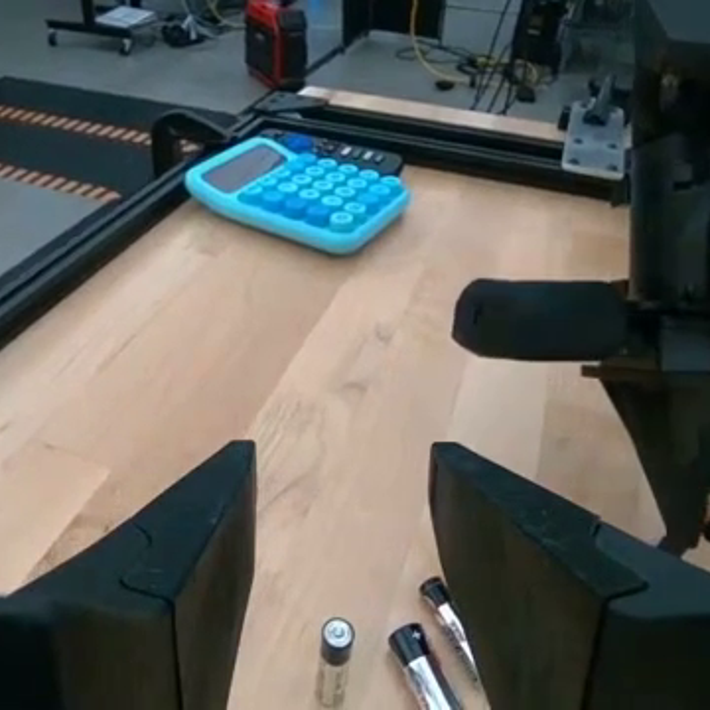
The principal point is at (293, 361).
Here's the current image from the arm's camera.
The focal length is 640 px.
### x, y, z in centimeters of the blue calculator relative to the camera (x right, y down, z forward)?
[2.3, -11.5, 46.8]

